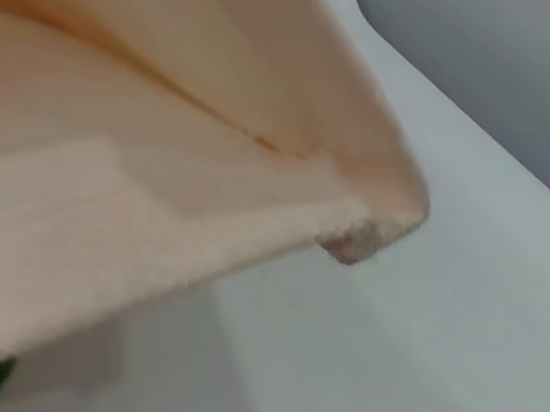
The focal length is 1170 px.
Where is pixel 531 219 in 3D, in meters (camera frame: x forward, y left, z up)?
(0.371, -0.079, -0.005)

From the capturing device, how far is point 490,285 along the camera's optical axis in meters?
0.34

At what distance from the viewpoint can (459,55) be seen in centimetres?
46.2

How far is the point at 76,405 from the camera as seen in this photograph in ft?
0.90

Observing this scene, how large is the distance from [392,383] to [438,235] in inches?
2.62

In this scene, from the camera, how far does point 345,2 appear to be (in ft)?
1.53

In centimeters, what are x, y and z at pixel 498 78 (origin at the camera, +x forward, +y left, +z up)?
(44.7, -8.3, 4.7)

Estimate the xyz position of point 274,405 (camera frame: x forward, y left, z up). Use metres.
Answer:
(0.288, 0.000, -0.049)

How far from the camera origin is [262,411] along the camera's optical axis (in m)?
0.29

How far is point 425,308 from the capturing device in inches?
12.98

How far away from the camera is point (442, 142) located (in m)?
0.39

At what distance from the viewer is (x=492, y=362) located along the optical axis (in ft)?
1.05

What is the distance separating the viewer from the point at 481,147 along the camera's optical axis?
1.301ft

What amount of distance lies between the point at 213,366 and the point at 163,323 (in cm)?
1.8
